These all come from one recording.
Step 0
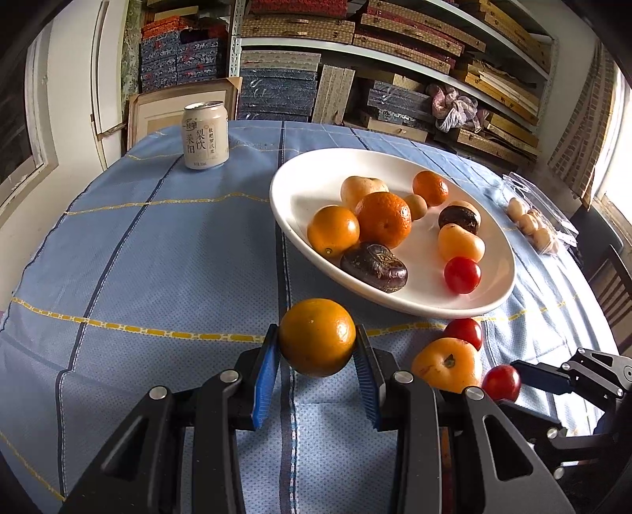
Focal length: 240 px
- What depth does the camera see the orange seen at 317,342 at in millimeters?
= 99
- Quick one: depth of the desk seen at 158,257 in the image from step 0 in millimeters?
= 175
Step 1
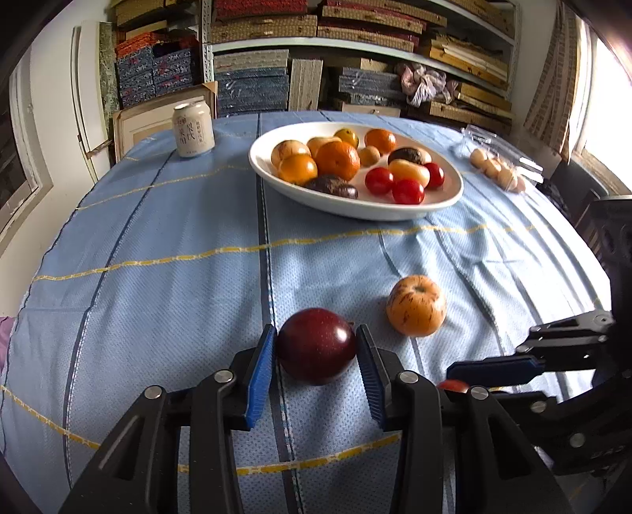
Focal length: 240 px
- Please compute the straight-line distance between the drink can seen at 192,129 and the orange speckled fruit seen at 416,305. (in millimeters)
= 374
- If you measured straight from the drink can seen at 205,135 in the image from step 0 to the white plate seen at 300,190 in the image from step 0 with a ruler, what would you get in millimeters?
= 151
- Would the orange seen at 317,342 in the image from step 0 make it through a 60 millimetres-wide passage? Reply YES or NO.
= YES.
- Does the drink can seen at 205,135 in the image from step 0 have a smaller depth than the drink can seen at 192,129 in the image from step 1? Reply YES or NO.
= YES.
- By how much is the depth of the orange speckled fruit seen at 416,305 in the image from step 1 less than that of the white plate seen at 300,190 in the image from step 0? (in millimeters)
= 106
